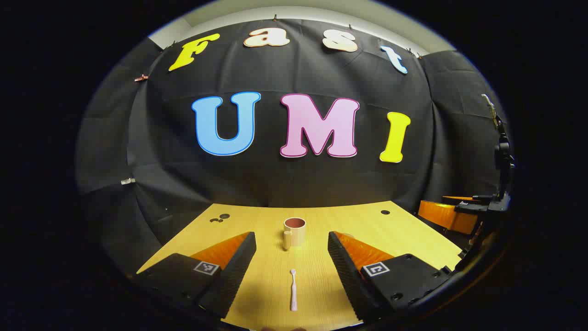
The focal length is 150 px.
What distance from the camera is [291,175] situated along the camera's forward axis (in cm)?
66.1

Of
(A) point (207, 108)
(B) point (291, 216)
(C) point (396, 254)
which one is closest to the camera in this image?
(C) point (396, 254)

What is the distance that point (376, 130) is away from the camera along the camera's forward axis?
595 mm

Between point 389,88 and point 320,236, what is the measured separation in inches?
32.94

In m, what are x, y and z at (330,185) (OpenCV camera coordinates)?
(0.184, 0.089, 0.690)

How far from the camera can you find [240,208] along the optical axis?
71.7 cm

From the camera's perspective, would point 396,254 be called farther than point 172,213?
No

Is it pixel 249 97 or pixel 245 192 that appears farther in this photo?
pixel 245 192

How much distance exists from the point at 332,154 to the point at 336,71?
0.441 m

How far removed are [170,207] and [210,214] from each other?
0.254 metres

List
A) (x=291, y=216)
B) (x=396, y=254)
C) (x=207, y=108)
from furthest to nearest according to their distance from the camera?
(x=291, y=216), (x=207, y=108), (x=396, y=254)

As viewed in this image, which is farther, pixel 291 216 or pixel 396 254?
pixel 291 216

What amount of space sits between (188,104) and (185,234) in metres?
0.647

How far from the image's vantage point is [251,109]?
544 mm

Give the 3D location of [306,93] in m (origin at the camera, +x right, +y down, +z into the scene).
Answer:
(0.057, -0.358, 0.537)

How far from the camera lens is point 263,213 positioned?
2.239ft

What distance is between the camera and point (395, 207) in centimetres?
67.3

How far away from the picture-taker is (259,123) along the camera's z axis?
0.572 metres

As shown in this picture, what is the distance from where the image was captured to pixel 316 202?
0.719 metres

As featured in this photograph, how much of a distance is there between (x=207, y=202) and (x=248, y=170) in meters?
0.342

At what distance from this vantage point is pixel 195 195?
648 mm

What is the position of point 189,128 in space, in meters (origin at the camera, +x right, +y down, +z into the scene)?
(-0.476, -0.213, 0.531)

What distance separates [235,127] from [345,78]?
540 millimetres
